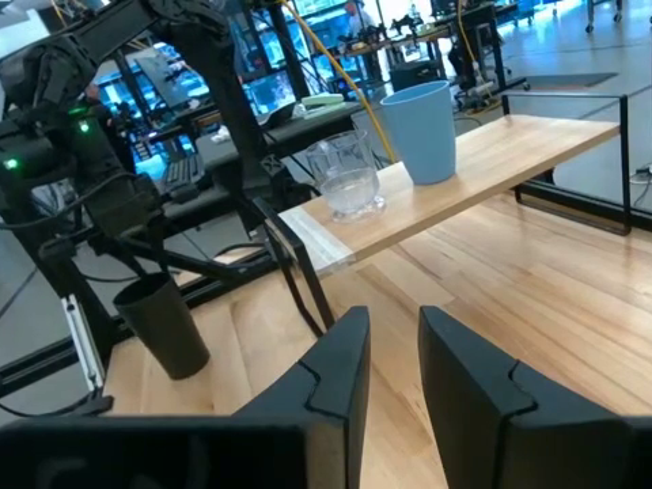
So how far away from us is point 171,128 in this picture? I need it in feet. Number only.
10.8
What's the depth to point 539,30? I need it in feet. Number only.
17.1
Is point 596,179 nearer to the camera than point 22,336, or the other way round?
point 596,179
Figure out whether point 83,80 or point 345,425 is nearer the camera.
point 345,425
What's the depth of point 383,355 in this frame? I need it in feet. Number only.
1.7
